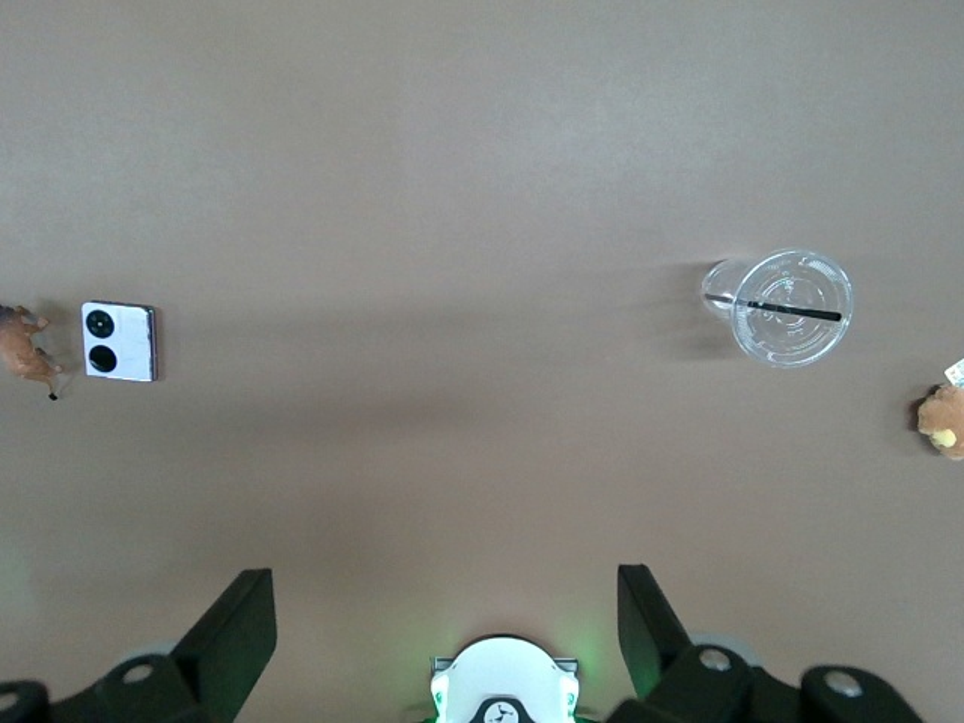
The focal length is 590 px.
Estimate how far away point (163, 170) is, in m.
0.605
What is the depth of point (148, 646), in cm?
76.3
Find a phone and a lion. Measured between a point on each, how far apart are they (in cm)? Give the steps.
Phone: at (121, 341), depth: about 64.0 cm
Lion: at (24, 347), depth: about 63.7 cm
Difference across the image: about 10.6 cm
Depth difference = 64.0 - 63.7 = 0.3 cm
Straight-line distance = sqrt(difference across the image^2 + depth difference^2) = sqrt(10.6^2 + 0.3^2) = 10.6 cm
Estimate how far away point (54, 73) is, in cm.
58.6
